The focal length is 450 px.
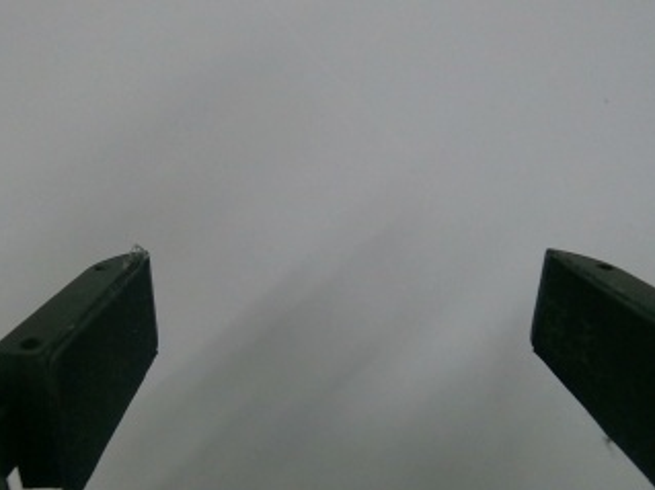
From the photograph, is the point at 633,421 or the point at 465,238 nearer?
the point at 633,421

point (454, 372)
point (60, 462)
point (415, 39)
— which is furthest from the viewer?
point (415, 39)

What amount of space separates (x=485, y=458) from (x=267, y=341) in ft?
0.24

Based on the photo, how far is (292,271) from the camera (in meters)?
0.15

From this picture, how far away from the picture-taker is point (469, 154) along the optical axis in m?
0.17

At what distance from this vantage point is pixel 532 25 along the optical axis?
18.7 centimetres

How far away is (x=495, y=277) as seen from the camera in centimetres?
15.1

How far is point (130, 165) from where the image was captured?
0.16 m

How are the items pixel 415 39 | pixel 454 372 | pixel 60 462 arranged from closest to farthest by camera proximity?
pixel 60 462, pixel 454 372, pixel 415 39

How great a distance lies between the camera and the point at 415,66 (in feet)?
0.59

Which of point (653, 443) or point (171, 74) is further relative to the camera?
point (171, 74)

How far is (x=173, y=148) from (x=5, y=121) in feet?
0.24

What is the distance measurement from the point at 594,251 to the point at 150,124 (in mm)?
166

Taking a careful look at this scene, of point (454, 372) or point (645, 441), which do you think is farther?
point (454, 372)

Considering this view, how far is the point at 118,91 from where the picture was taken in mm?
174

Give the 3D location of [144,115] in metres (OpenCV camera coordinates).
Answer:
(-0.072, -0.051, 0.171)

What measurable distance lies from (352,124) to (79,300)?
4.89 inches

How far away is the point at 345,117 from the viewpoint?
0.17 metres

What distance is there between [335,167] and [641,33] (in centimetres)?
13.6

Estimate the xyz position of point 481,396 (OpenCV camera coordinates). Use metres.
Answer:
(0.046, 0.046, 0.139)

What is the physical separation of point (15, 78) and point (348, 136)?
0.14 m

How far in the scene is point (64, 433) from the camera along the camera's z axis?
61mm

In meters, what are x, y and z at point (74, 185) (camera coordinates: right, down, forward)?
(-0.095, -0.022, 0.161)
